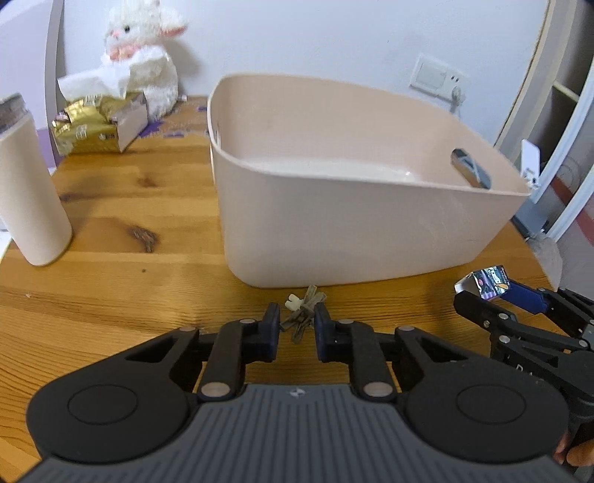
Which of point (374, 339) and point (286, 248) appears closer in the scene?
point (374, 339)

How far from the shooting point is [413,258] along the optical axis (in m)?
0.21

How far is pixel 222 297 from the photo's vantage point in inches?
8.09

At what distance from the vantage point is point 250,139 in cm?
30.2

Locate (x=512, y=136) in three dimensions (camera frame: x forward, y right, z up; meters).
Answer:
(0.644, 0.690, 0.340)

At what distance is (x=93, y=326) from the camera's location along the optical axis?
0.16 metres

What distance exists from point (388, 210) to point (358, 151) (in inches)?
8.72

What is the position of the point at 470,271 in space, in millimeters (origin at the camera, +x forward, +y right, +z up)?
(273, 197, -34)

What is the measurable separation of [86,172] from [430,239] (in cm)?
39.7

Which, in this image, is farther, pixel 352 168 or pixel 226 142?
pixel 352 168

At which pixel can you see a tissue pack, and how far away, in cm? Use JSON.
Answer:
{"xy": [97, 125], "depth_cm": 28.0}

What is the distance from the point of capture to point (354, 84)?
281mm

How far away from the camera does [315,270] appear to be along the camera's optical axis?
19.2 centimetres

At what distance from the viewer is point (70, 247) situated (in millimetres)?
202

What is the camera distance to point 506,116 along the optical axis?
24.09 inches

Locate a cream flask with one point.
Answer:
[30,193]

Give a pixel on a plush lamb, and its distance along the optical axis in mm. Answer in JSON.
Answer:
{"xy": [143, 61], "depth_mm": 304}

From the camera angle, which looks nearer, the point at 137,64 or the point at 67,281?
the point at 67,281

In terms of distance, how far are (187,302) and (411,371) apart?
0.17 m

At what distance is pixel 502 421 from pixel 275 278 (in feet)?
0.55

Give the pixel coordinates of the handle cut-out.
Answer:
(470, 174)
